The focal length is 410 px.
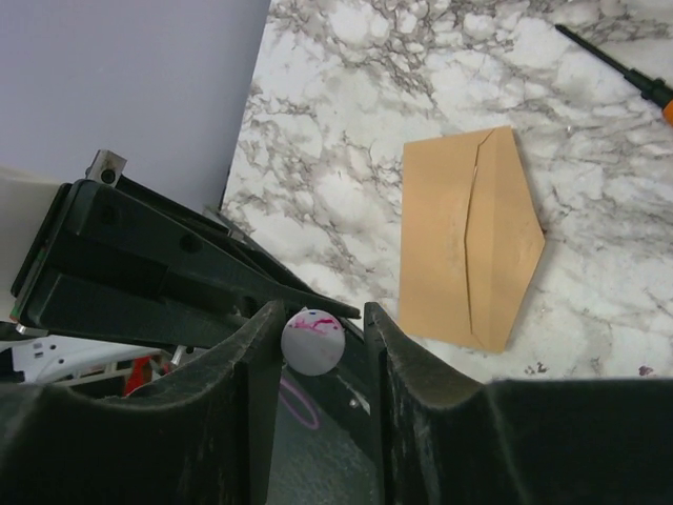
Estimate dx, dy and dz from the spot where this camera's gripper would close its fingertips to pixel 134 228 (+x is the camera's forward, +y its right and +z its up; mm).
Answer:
(11, -74, 30)

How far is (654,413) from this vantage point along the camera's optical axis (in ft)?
0.105

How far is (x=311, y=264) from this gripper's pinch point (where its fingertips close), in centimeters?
44.9

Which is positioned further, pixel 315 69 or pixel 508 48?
pixel 315 69

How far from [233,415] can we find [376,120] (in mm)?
471

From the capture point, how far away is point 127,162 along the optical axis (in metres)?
0.673

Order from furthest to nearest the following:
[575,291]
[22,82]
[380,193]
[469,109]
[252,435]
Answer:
[22,82] > [380,193] > [469,109] > [575,291] > [252,435]

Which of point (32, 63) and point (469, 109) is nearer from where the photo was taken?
point (469, 109)

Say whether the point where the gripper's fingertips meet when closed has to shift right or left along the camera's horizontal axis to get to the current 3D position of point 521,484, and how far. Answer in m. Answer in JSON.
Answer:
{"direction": "right", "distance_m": 0.020}

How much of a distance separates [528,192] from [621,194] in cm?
7.3

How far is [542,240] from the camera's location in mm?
359

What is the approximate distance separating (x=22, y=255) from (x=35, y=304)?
2.0 cm

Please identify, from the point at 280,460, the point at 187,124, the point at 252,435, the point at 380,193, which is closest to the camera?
the point at 252,435

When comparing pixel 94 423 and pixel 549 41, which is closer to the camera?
pixel 94 423

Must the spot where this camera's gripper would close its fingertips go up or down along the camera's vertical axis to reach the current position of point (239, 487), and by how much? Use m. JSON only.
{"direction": "down", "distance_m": 0.030}

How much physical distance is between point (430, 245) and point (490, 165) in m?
0.104

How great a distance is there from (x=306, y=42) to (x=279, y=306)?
1.831 ft

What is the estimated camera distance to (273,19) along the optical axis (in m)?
0.645

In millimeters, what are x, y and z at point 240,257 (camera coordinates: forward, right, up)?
(213, -51, -1)

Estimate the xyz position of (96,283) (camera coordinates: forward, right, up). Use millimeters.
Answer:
(155, -92, -11)

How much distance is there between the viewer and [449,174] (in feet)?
1.430

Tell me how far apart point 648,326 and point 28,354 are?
0.591 meters

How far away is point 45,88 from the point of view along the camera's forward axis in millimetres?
559

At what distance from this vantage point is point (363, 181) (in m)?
0.524

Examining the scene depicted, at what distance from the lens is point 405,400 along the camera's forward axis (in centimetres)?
6.4

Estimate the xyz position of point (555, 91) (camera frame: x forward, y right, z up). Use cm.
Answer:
(36.4, 19.3, 14.7)

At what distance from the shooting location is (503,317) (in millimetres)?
397
